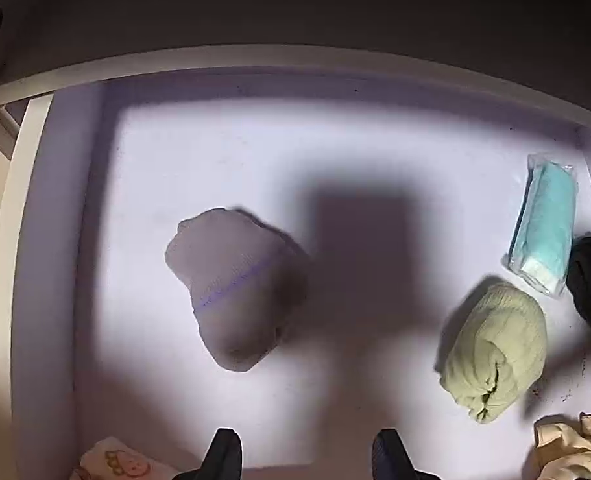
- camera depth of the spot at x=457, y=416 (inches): 10.0
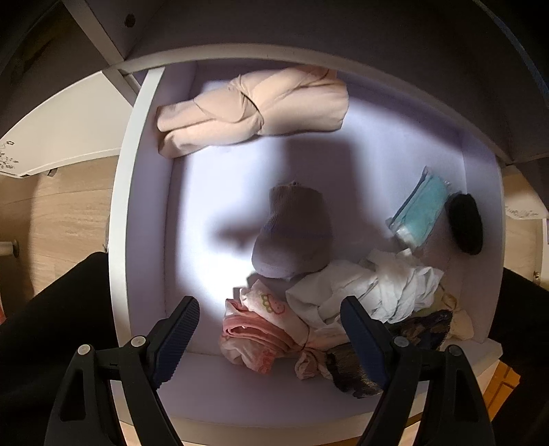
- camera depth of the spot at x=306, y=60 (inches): 6.0
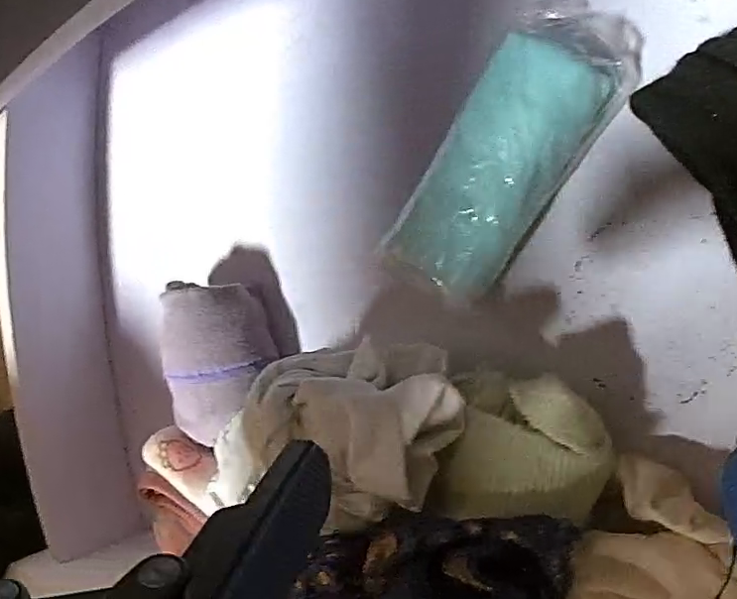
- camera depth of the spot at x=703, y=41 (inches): 6.8
